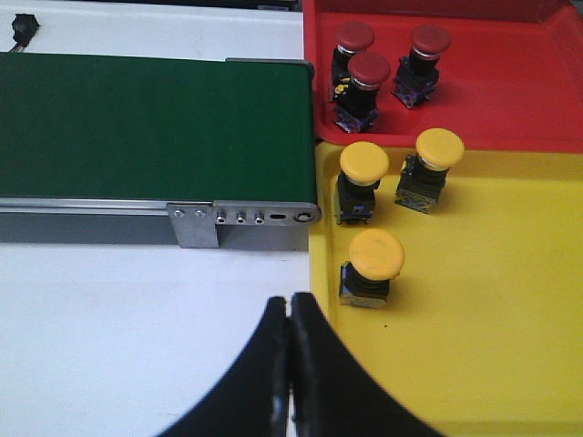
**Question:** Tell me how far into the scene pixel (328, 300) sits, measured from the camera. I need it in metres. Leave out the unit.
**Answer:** 0.336

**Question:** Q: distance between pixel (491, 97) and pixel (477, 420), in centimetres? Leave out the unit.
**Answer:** 33.1

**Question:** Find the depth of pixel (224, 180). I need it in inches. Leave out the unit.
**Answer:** 13.2

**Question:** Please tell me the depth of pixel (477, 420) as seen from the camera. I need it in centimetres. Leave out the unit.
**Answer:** 31.8

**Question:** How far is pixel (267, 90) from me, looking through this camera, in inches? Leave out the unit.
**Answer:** 15.2

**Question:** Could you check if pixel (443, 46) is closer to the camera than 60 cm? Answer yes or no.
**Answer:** Yes.

